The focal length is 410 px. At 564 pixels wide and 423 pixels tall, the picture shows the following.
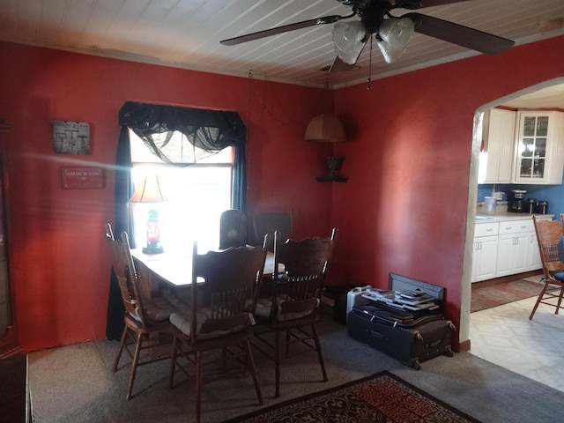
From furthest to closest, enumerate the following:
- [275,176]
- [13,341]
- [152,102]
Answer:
1. [275,176]
2. [152,102]
3. [13,341]

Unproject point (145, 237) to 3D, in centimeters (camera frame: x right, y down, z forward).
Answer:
(-117, 22, 353)

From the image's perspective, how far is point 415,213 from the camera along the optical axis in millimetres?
3576

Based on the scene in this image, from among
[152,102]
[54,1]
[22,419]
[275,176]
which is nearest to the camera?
[22,419]

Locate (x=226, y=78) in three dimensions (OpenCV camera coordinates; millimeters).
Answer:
(-511, -1211, 3742)

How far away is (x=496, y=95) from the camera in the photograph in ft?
9.59

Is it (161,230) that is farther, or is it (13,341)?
(161,230)

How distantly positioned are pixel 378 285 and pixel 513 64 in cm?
219

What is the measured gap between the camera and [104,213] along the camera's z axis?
329cm

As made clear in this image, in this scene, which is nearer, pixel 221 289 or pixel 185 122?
pixel 221 289

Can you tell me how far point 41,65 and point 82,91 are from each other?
0.30 meters

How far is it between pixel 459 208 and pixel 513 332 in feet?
4.67

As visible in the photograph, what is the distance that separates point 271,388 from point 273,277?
2.49ft

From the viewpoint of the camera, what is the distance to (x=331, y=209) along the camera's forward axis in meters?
4.53

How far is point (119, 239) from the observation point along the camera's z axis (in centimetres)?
335

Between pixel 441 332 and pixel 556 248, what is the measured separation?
6.22ft

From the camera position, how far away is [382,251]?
12.8 ft

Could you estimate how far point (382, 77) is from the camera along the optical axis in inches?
150

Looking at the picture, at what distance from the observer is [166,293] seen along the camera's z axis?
300 centimetres

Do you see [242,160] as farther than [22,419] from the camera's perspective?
Yes

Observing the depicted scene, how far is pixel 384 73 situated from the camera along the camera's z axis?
376cm

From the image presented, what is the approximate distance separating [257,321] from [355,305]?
1.20m

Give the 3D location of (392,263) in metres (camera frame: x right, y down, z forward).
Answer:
(1.03, 0.48, 3.81)
